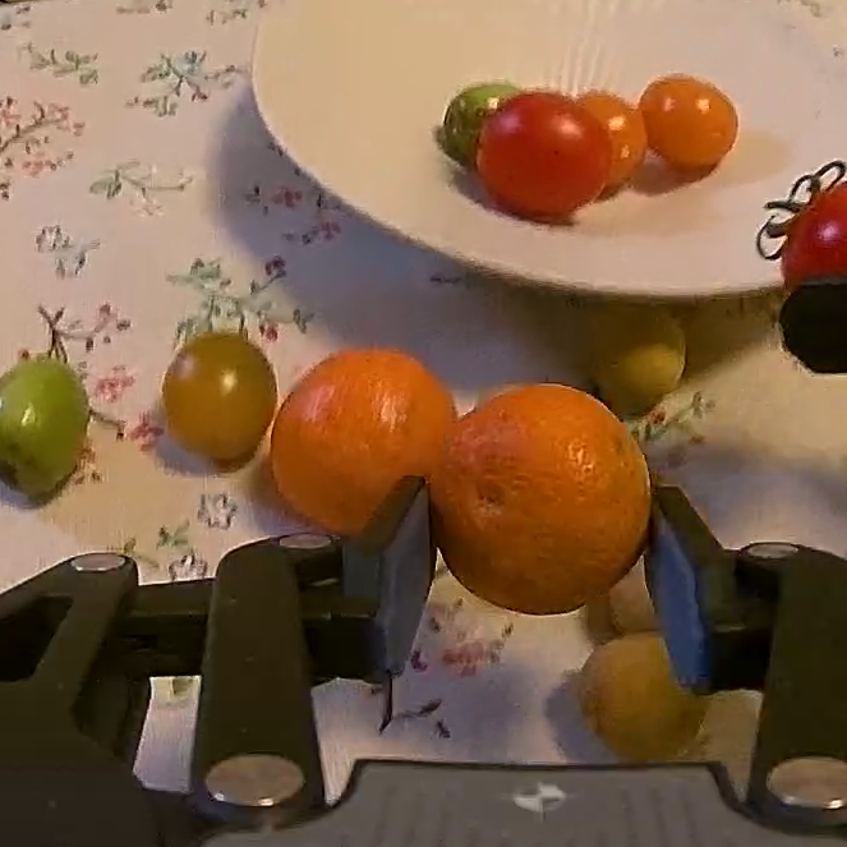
The arm nudges the red tomato at (541, 157) directly toward the green fruit at (37, 412). In which image direction does the red tomato at (541, 157) move, left or right?
left
If this photo were flipped left to right, would the red tomato at (541, 157) appear to the right or left of the green fruit at (37, 412)?
left
Which is safer from a crop that removes the bottom part of the photo, the red tomato at (541, 157) or the green fruit at (37, 412)?
the red tomato
